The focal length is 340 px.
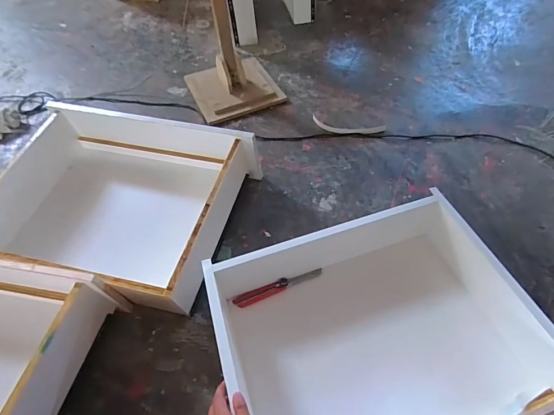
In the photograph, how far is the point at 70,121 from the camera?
44.42 inches

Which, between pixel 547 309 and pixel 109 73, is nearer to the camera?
pixel 547 309

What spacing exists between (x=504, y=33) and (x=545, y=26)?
0.232 meters

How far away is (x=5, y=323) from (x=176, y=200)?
58.0cm

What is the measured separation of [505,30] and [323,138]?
3.856 ft

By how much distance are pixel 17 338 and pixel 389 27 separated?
189.9 centimetres

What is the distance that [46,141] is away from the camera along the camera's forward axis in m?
1.088

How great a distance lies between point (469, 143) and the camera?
1.127m

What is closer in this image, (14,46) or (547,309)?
(547,309)

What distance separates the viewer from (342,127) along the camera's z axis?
1222 mm

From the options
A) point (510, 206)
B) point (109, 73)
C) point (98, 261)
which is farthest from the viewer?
point (109, 73)

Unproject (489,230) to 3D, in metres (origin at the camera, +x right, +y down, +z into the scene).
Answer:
(0.615, 0.066, 0.939)

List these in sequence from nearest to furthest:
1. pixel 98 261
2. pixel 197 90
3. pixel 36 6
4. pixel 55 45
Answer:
1. pixel 98 261
2. pixel 197 90
3. pixel 55 45
4. pixel 36 6

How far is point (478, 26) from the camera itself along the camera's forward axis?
1.622 metres

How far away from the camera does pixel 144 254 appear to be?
1209 millimetres

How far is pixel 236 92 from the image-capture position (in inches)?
52.73

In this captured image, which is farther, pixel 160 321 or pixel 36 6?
pixel 36 6

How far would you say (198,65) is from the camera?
1.536 meters

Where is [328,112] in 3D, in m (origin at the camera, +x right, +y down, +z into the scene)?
(0.196, -0.350, 1.274)

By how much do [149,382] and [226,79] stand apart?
1042mm

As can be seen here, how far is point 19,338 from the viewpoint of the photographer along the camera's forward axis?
1.017 metres

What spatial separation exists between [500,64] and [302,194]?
1117 mm

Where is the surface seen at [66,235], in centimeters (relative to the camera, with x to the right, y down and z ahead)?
(-67.9, 9.5, 116.2)
